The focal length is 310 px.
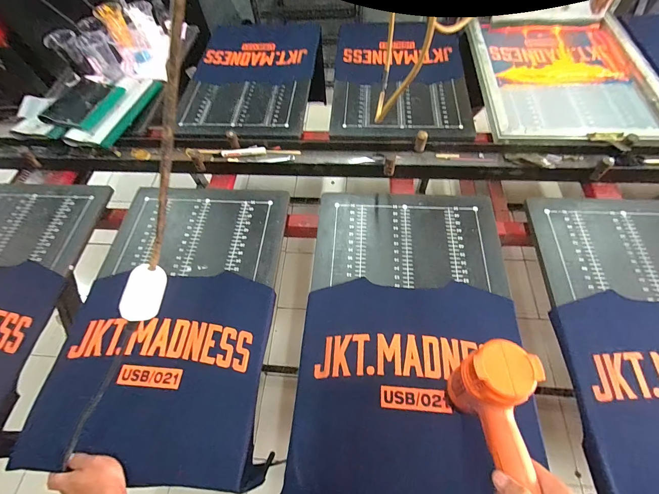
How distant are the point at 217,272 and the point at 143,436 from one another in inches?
12.47

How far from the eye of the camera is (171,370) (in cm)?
58.2

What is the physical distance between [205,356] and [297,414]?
20.5cm

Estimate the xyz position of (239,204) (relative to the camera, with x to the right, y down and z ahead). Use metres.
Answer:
(-0.223, -0.105, 0.758)

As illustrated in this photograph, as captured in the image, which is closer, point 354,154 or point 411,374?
point 411,374

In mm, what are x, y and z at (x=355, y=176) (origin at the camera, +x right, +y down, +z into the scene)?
(67, -180, 786)

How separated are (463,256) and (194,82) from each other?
1.005m

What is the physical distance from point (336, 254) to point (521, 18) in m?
1.150

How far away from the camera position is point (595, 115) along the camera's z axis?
2.850 feet

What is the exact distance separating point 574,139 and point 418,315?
2.124 feet

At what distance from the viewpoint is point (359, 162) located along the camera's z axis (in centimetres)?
80.4

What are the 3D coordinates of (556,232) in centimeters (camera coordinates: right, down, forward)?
(50.5, -3.2, 68.1)

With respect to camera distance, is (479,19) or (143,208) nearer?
(143,208)

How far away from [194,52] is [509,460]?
156.7 centimetres

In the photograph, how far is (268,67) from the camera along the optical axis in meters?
1.065

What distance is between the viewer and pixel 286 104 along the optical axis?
95.6cm

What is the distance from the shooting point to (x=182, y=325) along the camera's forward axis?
2.033ft

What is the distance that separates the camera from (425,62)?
1.041 metres

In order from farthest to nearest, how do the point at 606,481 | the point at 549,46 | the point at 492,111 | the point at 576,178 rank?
1. the point at 549,46
2. the point at 492,111
3. the point at 576,178
4. the point at 606,481

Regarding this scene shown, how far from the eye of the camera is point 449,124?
869 mm

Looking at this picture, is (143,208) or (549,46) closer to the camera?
(143,208)

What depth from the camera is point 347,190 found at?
765 millimetres

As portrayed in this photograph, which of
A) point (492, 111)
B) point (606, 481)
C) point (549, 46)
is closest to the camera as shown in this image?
point (606, 481)
